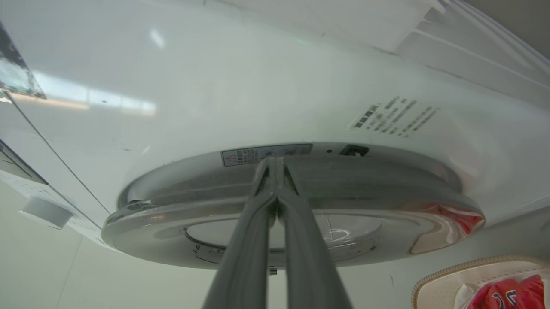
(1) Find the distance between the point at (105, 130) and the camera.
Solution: 14.0cm.
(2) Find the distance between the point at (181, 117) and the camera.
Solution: 13.4cm.
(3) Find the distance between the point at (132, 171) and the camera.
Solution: 17.9cm.
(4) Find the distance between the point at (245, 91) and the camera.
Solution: 11.9cm.
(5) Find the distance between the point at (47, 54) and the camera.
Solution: 9.6cm.
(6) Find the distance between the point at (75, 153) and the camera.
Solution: 15.9cm.
